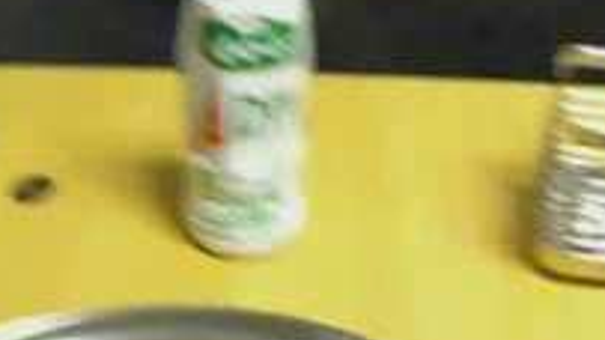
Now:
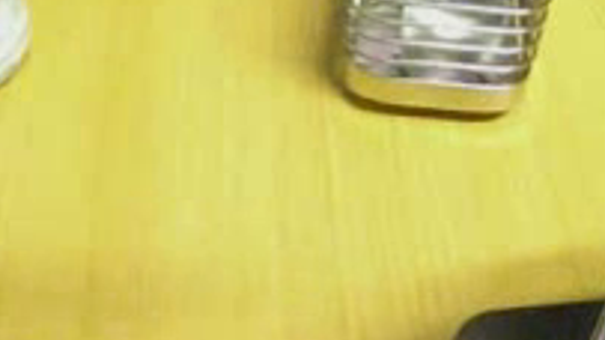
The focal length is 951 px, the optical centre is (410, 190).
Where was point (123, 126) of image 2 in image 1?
[380, 282]
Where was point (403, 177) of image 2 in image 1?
[581, 330]
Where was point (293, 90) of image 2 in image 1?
[497, 267]
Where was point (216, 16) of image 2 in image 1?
[436, 212]
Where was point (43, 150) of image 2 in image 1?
[321, 294]
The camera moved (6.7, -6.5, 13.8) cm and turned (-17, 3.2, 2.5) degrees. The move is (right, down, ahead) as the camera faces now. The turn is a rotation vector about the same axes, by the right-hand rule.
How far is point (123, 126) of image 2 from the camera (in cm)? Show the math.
In image 1: (380, 282)
Lens distortion: too large to triangulate
Estimated depth ≈ 36.0 cm
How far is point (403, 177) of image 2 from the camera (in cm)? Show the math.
In image 1: (581, 330)
Lens distortion: too large to triangulate
Estimated depth ≈ 35.5 cm
